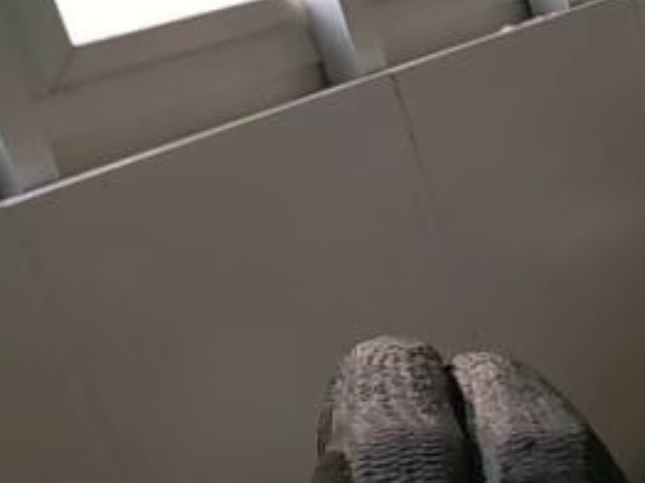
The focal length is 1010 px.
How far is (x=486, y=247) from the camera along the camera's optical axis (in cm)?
49.5

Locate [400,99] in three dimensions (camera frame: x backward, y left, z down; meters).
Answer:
(-0.470, -0.037, -0.065)

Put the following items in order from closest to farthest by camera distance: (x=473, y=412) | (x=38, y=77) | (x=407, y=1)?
1. (x=473, y=412)
2. (x=38, y=77)
3. (x=407, y=1)

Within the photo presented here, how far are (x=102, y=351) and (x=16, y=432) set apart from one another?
0.042 m

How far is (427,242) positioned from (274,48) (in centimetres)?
14.2

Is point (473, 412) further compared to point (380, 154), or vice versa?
point (380, 154)

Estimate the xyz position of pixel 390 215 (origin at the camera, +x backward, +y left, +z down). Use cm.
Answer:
(-46.1, -3.1, -1.1)

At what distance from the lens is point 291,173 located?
432mm

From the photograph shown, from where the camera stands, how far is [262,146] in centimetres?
42.4

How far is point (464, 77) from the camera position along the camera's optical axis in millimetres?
494

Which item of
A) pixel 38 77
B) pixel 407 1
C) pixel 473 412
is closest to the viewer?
pixel 473 412

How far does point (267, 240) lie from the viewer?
0.423 m

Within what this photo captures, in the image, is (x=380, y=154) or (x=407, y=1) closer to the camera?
(x=380, y=154)

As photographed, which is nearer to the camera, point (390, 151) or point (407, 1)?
point (390, 151)

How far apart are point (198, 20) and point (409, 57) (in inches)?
5.34

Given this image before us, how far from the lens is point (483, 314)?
0.492m

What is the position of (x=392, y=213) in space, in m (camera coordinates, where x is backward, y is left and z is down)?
(-0.462, -0.033, -0.012)

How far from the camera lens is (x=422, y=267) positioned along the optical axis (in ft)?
1.546

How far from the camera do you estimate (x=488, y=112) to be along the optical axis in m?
0.503

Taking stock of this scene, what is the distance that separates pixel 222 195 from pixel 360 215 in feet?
0.231

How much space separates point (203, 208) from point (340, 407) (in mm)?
327

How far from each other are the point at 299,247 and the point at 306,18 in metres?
0.169

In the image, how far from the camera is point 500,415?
77 mm
